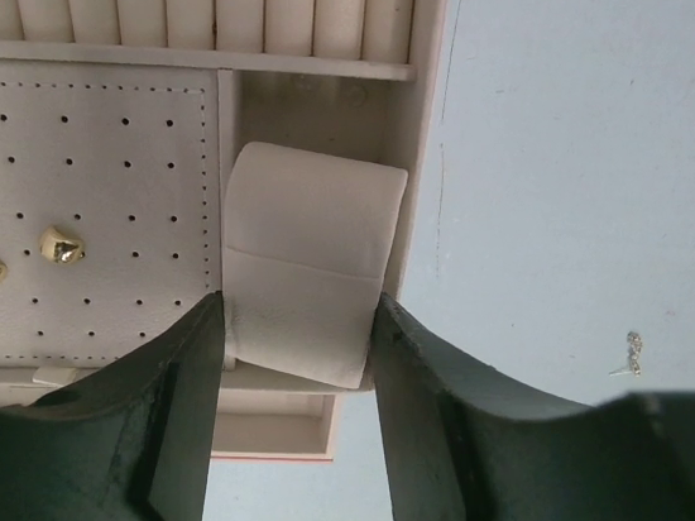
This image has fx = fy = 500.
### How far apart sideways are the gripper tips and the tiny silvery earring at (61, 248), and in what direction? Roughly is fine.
Left by 3 inches

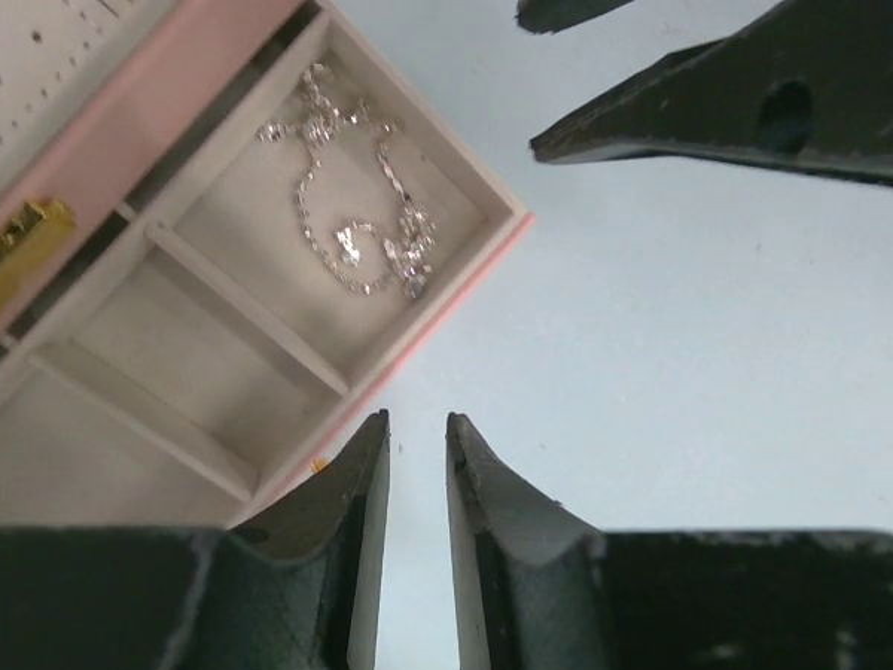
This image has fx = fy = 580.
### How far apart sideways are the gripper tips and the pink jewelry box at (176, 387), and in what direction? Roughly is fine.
Left by 3 inches

